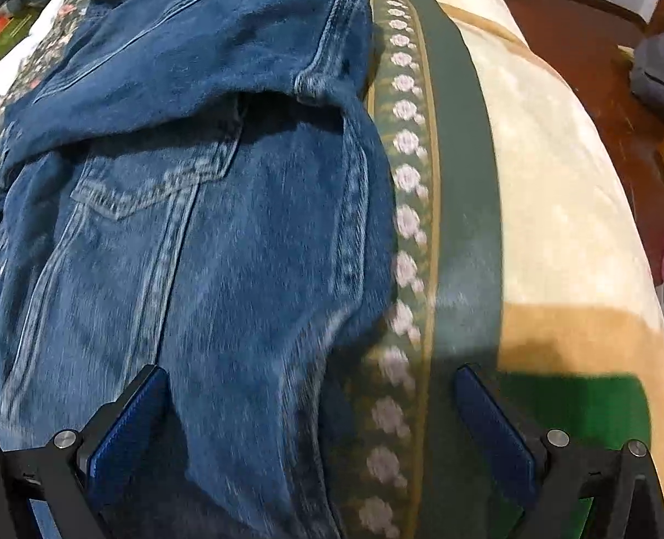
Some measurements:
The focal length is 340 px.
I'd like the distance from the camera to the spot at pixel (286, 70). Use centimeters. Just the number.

12.7

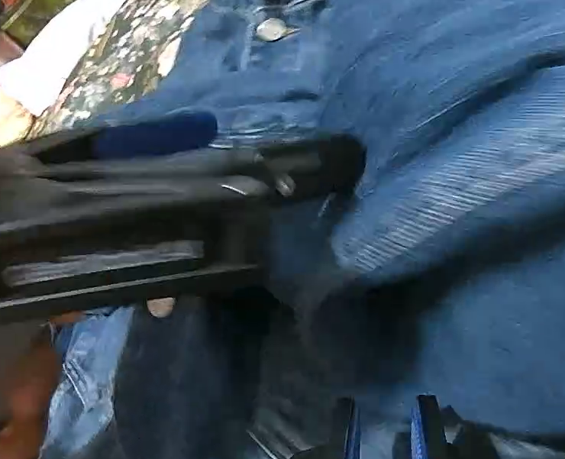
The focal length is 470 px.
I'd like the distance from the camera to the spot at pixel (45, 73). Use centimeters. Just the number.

65.8

